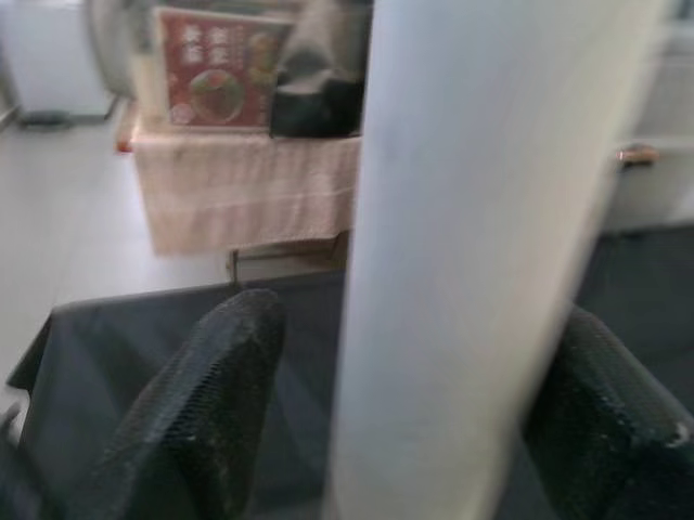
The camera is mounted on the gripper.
how far is the surface at column 615, row 343 from the surface at column 490, row 385 in real life
Answer in cm. A rough figure will do.
3cm
how far away is the leg at column 476, row 217 from the surface at column 626, row 467
Answer in cm. A rough figure will do.
4cm
From the camera, how far is the surface at column 219, row 476, in cm? A rough figure will do.
6cm
